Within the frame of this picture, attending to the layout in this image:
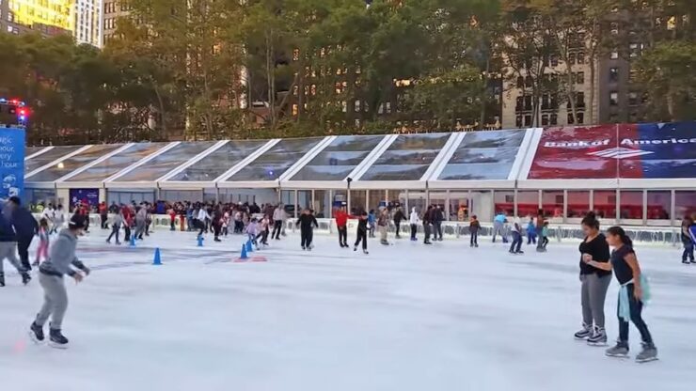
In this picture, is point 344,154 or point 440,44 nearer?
point 344,154

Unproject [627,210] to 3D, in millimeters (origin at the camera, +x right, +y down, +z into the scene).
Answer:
(10090, 526, 24047)

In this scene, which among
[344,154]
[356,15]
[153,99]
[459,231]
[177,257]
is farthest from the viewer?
[153,99]

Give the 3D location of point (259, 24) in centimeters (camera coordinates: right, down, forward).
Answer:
(-554, -1065, 4159)

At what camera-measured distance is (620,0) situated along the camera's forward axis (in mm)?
35031

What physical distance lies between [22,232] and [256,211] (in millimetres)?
18579

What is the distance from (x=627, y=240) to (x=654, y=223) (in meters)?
19.4

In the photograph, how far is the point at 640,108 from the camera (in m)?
44.7

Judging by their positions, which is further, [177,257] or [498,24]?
[498,24]

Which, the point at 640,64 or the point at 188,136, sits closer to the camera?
the point at 640,64

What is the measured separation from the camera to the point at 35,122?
50.4 meters

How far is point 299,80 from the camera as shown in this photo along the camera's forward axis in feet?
152

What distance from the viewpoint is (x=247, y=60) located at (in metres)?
44.9

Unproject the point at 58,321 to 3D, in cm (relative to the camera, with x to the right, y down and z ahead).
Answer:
(-266, 116, 614)

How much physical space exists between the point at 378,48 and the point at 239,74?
1198 cm

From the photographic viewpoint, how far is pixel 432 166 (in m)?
26.9

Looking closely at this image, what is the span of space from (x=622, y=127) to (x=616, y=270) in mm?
23417

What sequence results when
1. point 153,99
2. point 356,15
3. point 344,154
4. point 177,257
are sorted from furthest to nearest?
point 153,99, point 356,15, point 344,154, point 177,257

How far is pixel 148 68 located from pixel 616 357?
156 feet

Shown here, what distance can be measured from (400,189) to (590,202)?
711 cm

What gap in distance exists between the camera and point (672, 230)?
20172mm

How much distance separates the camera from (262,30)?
42.2 m

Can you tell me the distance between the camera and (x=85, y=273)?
6434 millimetres
